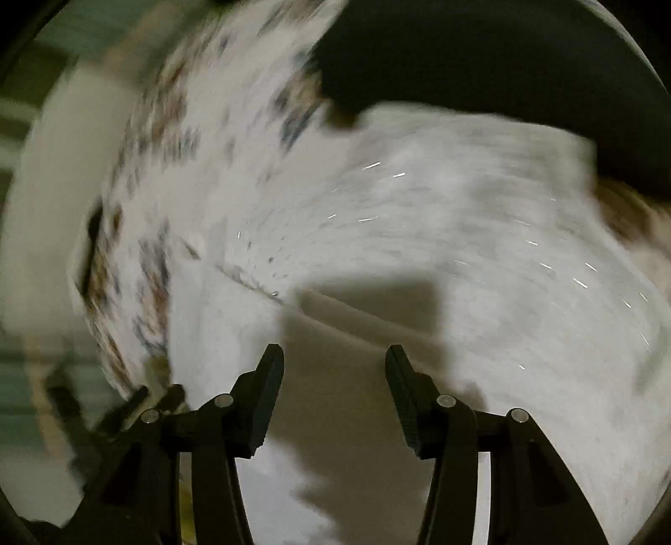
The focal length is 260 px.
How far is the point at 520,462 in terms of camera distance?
0.044 m

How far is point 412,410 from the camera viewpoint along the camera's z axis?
0.076 metres

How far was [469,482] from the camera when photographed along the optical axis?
0.136ft

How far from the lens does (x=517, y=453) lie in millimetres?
47

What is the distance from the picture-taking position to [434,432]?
0.065 meters

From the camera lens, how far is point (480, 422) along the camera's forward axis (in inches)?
2.58

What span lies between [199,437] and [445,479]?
6.5 cm

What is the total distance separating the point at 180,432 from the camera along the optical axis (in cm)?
5.9

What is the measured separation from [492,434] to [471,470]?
2.1 centimetres

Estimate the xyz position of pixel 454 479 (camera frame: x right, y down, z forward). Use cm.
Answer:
(2.8, 4.6, 4.3)

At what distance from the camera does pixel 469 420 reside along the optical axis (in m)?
0.062

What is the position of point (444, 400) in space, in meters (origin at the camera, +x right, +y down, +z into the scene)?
(0.035, 0.037, 0.072)

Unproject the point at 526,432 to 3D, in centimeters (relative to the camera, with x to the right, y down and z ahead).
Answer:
(5.9, 4.5, 5.3)

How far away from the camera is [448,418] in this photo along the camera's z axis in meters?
0.065
